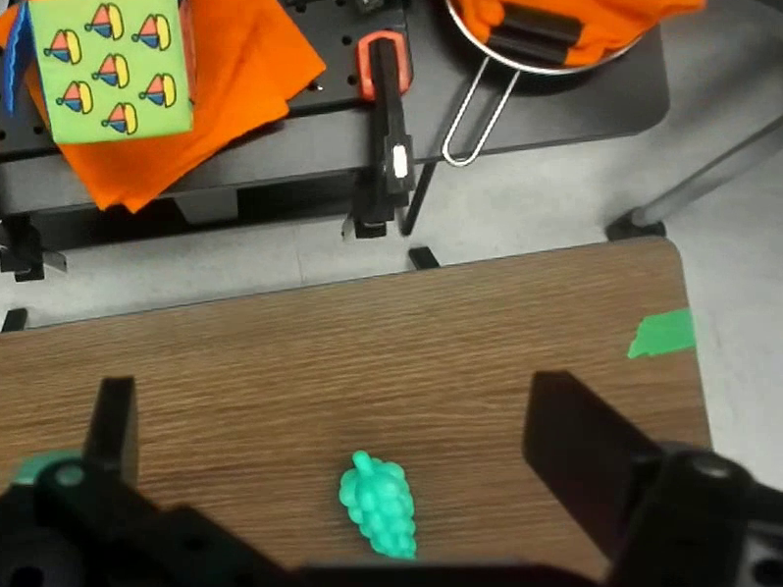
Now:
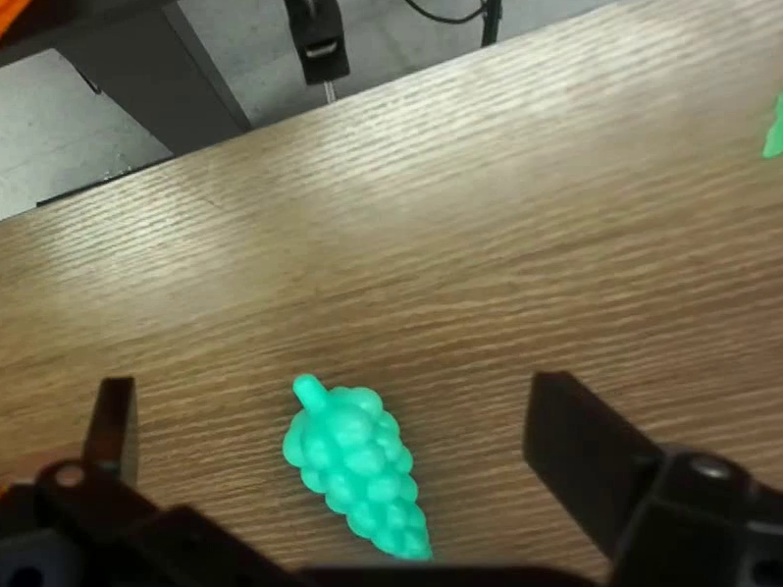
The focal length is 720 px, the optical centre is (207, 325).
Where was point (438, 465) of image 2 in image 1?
[425, 512]
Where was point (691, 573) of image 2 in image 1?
on the gripper
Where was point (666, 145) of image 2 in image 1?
[579, 337]
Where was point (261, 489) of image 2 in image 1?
[312, 515]
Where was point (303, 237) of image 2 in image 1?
[358, 356]
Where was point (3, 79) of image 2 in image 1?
hidden
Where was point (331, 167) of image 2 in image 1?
[382, 314]
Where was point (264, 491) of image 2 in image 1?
[313, 516]
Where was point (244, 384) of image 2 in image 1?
[306, 446]
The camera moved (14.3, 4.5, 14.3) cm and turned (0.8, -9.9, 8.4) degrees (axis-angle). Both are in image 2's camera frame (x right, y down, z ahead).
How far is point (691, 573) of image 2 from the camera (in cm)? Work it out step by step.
Match in image 1: it moves with the camera, so can't triangulate
Estimated depth: about 8.5 cm
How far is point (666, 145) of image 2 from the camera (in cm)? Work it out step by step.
Match in image 1: (579, 337)
Lens distortion: small
With the camera's turn undone = (579, 337) rotated by (-0.8, 9.9, -8.4) degrees = (752, 278)
Parallax in y = 278 - 145 = 133 px
Pixels from centre = 278 - 325 = -47 px
Depth = (focal length * move down - pixels from centre * move ahead) / parallax = (720 * 4.5 - (-47) * 14.3) / 133 = (3240 - (-672.1)) / 133 = 3912.1 / 133 = 29.4 cm
